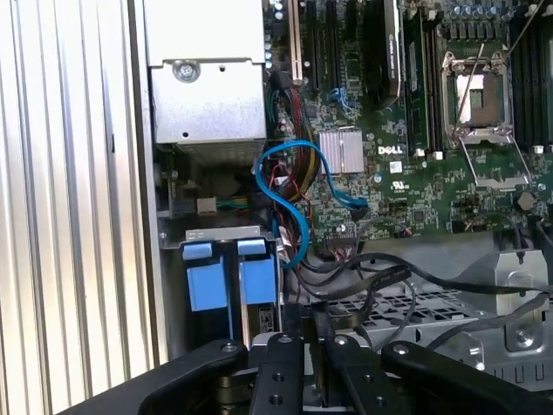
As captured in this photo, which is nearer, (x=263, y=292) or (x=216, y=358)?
(x=216, y=358)

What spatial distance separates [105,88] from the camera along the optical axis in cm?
34.6

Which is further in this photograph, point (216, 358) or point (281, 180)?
point (281, 180)

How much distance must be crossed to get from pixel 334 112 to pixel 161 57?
203 mm

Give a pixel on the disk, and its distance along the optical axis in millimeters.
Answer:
(207, 288), 205 millimeters

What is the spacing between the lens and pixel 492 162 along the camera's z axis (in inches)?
14.81

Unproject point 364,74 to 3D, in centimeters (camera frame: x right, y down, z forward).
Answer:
(9.0, -13.7, 35.5)

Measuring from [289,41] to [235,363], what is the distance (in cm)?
31.9

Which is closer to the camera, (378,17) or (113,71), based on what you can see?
(378,17)

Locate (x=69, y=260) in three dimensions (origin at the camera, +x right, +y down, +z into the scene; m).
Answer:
(-0.206, 0.052, 0.339)

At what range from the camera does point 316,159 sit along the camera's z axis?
28.5 cm

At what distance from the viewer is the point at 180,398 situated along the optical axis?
0.087m

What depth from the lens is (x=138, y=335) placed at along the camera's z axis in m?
0.348

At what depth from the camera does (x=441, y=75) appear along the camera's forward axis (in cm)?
36.5

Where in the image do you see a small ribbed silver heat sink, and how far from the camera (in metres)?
[339, 154], 0.348 metres

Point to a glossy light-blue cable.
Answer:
(299, 221)

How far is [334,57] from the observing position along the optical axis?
350 mm

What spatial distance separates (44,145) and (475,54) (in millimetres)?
456

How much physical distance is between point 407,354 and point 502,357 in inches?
10.35

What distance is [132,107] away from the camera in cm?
35.0
